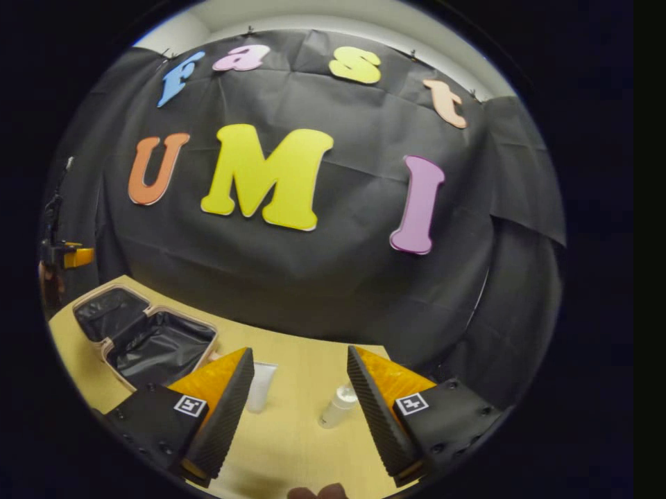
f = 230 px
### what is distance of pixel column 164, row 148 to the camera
Around 23 in.

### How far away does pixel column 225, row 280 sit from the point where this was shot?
About 26 in from the camera.

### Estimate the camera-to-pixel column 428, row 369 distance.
32 in, roughly.

